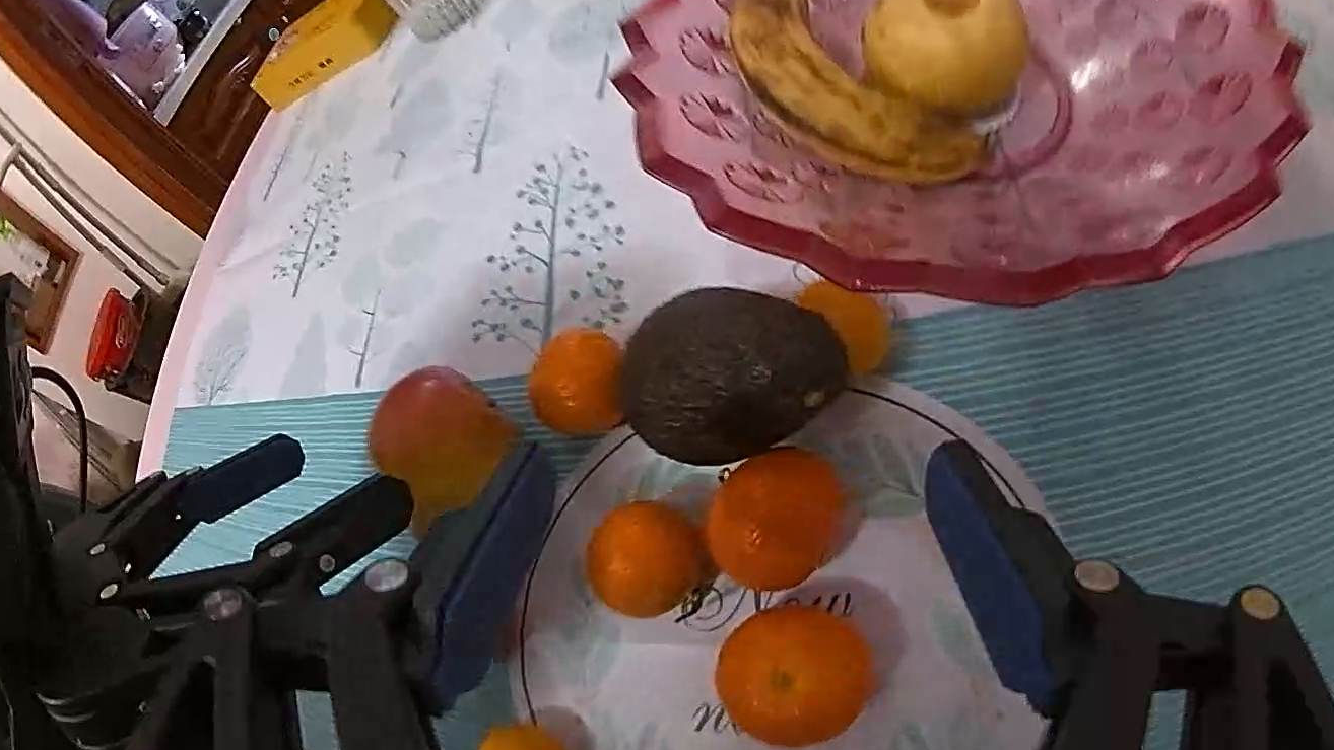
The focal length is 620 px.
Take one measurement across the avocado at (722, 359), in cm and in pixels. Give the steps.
Real span ≈ 5.5 cm
Opposite edges: (673, 298), (786, 440)
Apparent span = √((786 − 673)² + (440 − 298)²) = 181 px
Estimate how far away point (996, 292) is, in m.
0.143
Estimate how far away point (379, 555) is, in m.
0.234
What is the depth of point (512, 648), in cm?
20.0
